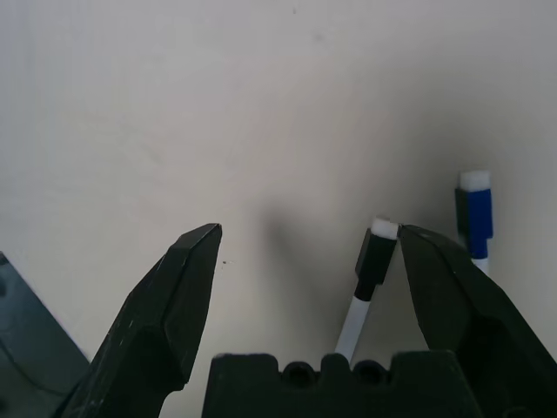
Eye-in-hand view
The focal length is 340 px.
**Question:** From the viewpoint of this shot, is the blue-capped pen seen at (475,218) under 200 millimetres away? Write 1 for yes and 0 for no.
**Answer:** 1

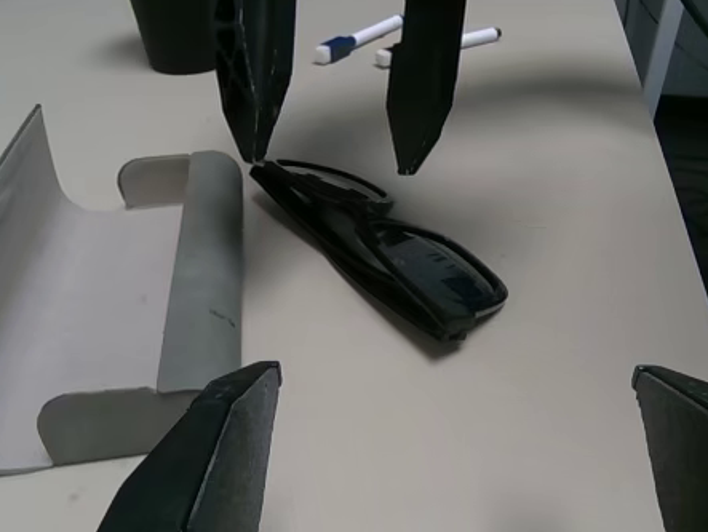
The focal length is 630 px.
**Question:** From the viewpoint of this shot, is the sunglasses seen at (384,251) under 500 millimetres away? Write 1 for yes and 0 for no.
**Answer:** 1

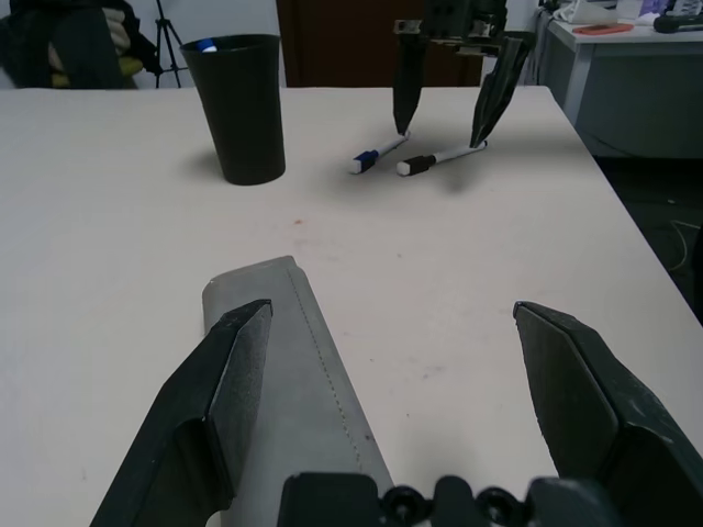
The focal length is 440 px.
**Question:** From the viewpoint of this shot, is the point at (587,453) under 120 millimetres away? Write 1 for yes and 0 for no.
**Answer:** 1

